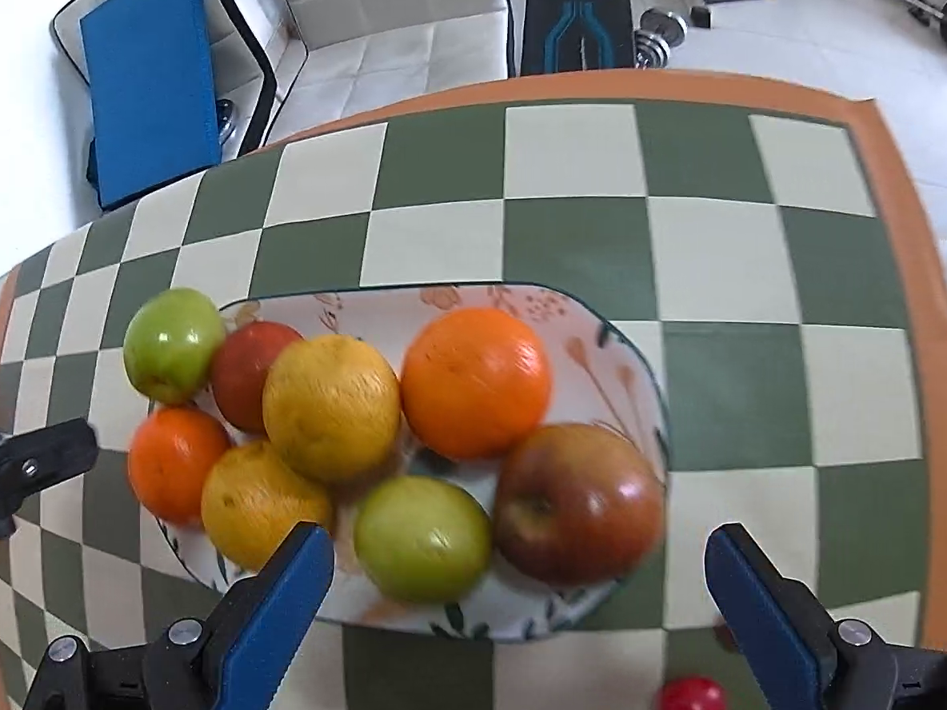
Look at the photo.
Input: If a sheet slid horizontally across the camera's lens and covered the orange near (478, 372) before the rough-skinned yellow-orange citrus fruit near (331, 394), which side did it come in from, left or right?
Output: right
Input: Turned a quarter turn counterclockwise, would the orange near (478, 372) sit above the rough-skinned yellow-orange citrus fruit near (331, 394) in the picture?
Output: yes
